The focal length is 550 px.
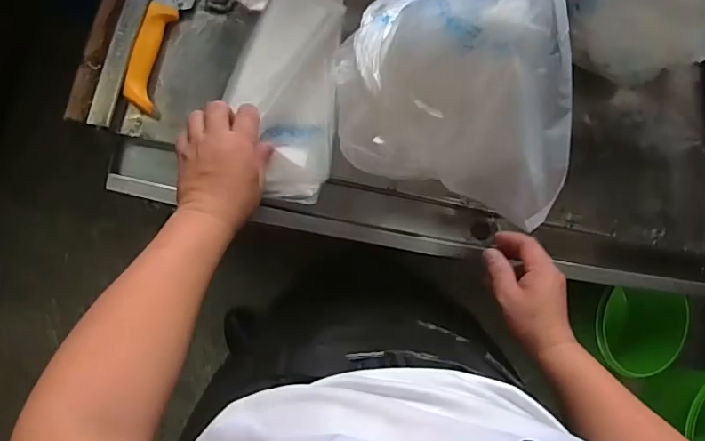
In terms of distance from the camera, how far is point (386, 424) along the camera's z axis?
0.286m

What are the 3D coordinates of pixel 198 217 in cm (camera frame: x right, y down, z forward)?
(-14.7, -0.2, 51.0)

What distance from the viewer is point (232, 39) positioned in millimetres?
636

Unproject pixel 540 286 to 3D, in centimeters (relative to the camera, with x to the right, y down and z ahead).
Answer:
(19.0, 6.9, 53.2)

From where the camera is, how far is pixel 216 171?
532 mm

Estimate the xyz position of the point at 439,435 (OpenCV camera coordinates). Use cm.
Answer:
(4.5, 11.4, 27.2)

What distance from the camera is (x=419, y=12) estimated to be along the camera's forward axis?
15.64 inches

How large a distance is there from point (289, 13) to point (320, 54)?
66 millimetres

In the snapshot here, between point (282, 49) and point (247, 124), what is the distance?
0.114 meters

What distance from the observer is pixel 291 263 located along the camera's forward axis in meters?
1.382

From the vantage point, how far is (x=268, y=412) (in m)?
0.319

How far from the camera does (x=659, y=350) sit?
3.898 ft

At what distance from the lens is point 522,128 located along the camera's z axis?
34.0cm

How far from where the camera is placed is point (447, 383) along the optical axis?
32.5 cm
